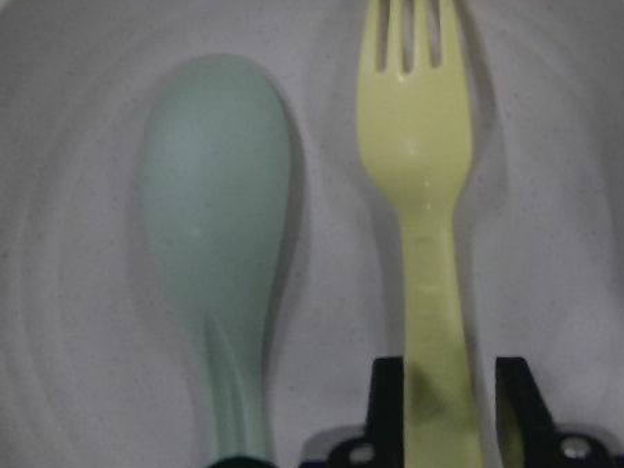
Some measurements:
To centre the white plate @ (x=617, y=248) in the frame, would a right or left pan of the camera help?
right
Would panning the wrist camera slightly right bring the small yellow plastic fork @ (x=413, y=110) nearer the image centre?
yes
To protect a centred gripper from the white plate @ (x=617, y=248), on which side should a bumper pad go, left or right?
right
